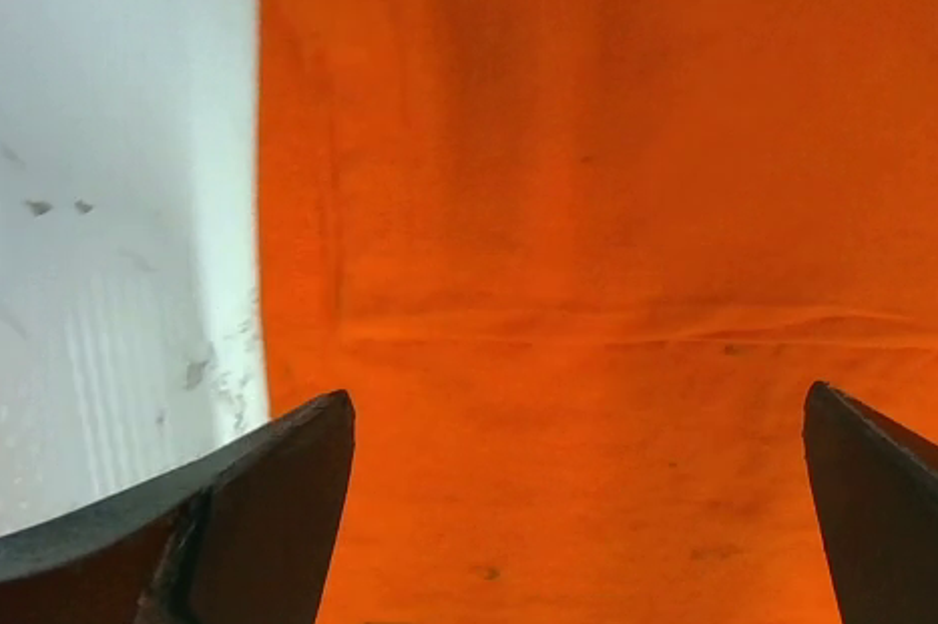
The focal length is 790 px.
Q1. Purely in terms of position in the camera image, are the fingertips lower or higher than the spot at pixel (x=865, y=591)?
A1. The fingertips are higher in the camera image.

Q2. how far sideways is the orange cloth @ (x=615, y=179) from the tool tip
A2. Taken left-right from the claw, the orange cloth is located 0.4 in to the right.

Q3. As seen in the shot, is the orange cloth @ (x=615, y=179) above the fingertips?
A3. Yes.

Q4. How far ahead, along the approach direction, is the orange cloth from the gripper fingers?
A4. Along the tool axis, the orange cloth sits beyond the tool tip by 3.9 in.

